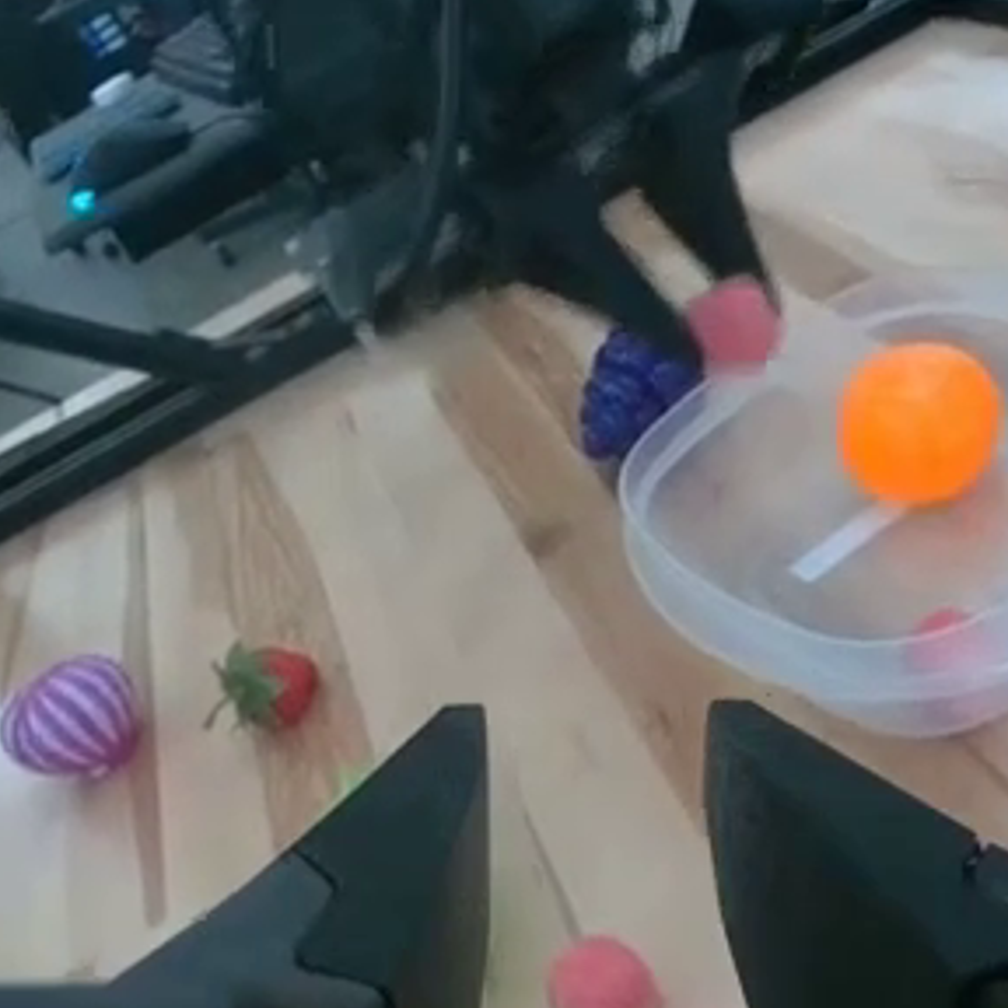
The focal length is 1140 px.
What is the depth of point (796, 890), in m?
0.080
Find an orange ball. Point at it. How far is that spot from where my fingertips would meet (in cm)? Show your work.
Where the fingertips would meet: at (599, 743), depth ~ 10.9 cm
Orange ball: at (918, 414), depth ~ 36.6 cm
Forward = object depth - fingertip depth = 36.6 - 10.9 = 25.7 cm
Right of the fingertips ~ 12.8 cm
Down from the fingertips ~ -6.2 cm
Distance = sqrt(forward**2 + right**2 + down**2) = sqrt(25.7**2 + 12.8**2 + (-6.2)**2) = 29.4 cm
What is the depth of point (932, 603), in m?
0.363
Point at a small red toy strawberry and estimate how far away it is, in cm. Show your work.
Position in the image: (264, 677)
Opposite edges: (223, 683), (316, 694)
Apparent size = sqrt((316 - 223)**2 + (694 - 683)**2) = 94 px
Real size ~ 3.7 cm
Distance = focal length * real size / apparent size = 1140 * 3.7 / 94 = 44.9 cm
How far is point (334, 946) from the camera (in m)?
0.062
